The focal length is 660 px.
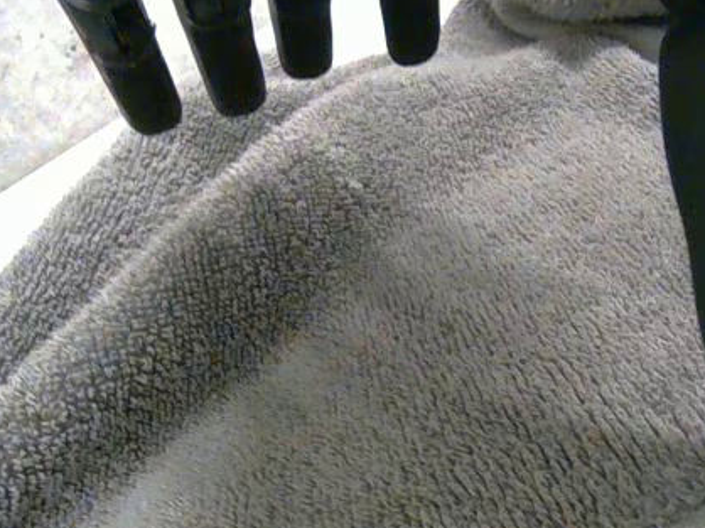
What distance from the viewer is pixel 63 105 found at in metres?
0.70

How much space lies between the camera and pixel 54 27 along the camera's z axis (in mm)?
689

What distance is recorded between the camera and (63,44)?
0.70 meters

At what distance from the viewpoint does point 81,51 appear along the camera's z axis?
0.71 metres

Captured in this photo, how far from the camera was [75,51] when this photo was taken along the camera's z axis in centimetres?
70.3

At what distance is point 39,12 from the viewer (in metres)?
0.68
